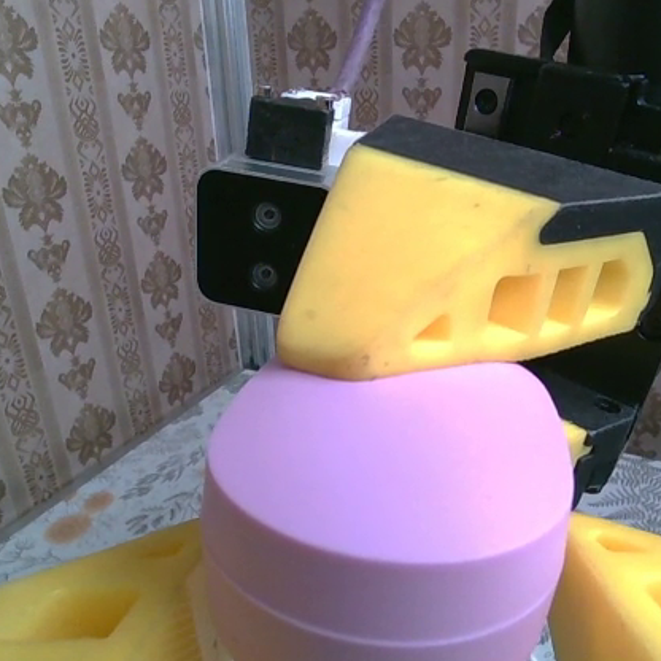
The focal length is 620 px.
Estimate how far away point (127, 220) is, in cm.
70.1
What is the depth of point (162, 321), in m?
0.775
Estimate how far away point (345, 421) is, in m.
0.068
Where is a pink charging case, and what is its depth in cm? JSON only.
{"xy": [385, 517], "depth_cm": 5.7}
